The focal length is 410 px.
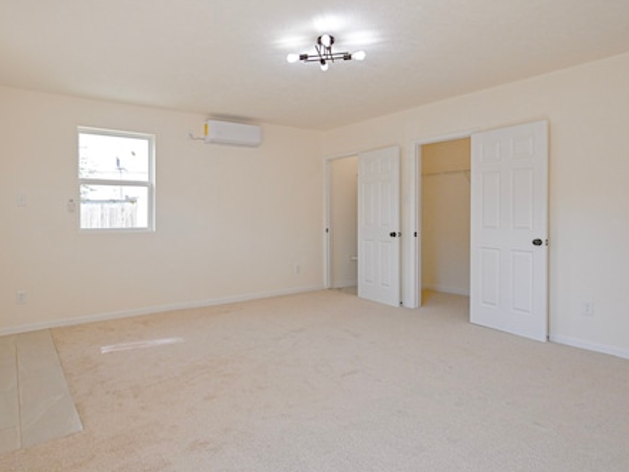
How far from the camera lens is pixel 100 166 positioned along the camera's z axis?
4433 millimetres

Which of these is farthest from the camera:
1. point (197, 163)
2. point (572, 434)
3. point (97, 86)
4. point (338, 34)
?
point (197, 163)

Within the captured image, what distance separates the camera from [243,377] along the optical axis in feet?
9.84

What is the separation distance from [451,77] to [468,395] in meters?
2.78

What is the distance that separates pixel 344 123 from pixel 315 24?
311 centimetres

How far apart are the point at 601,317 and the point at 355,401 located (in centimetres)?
245

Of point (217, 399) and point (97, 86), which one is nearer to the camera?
point (217, 399)

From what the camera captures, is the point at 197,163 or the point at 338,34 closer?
the point at 338,34

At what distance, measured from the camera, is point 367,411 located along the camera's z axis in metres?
2.56

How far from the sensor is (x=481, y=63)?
3567 mm

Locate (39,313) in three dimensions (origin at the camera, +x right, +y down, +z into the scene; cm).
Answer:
(-287, 80, 405)

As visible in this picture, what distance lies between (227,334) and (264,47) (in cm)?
265

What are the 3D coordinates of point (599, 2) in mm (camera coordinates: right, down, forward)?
(1719, -1427, 2590)

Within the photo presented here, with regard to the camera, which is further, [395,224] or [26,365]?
[395,224]

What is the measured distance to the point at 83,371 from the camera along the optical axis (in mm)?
3041

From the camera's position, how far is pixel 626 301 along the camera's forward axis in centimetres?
363

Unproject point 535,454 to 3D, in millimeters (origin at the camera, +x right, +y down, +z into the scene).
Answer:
(1069, 1063, 2180)

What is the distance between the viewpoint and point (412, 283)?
523cm

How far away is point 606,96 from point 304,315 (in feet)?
11.5

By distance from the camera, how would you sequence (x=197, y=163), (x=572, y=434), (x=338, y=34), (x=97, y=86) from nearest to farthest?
(x=572, y=434) < (x=338, y=34) < (x=97, y=86) < (x=197, y=163)

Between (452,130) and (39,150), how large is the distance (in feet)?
14.6

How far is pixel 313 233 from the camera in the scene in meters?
6.34

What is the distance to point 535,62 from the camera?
3.59m
